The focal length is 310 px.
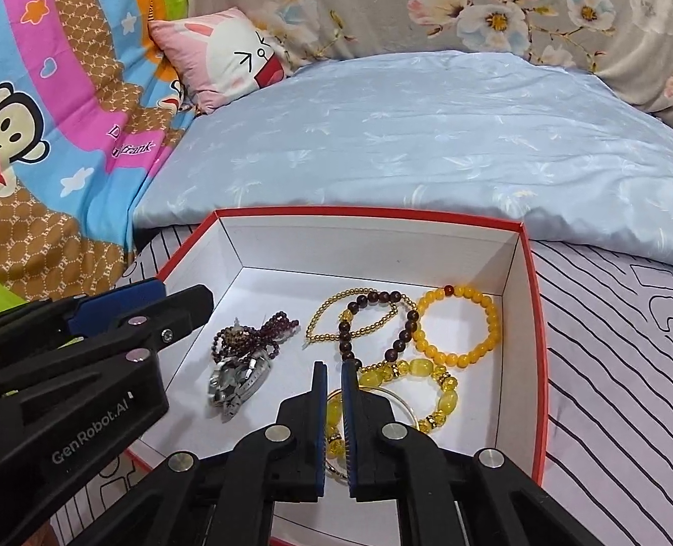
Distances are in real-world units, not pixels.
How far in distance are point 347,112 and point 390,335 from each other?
38.4cm

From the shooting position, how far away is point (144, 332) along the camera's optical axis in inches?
3.35

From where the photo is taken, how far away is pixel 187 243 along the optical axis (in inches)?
8.52

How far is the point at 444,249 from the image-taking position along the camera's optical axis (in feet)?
0.645

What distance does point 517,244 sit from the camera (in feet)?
0.564

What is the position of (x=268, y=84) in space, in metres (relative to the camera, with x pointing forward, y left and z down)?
(0.802, 0.201, -0.570)

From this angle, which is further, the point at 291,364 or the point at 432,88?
the point at 432,88

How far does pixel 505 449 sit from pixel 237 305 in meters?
0.217

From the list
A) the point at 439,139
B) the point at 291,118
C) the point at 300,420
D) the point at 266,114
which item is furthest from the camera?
the point at 266,114

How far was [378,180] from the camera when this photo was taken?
27.8cm

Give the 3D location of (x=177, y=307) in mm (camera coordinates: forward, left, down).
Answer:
(116, 65, 13)

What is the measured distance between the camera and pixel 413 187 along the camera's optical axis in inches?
10.23

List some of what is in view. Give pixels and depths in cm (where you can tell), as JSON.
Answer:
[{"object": "thin gold bangle", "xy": [404, 400]}, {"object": "yellow bead bracelet", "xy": [492, 329]}, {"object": "red-rimmed white box", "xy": [366, 211], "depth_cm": 20.0}, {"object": "silver watch", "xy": [241, 385], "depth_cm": 18.2}, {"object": "monkey-print blanket", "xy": [29, 133]}, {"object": "striped mat", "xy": [633, 385]}]

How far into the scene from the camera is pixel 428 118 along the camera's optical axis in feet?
1.271

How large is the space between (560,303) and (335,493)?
0.198 m

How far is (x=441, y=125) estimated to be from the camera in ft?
1.191

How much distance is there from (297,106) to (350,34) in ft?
1.666

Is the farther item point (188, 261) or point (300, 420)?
point (188, 261)
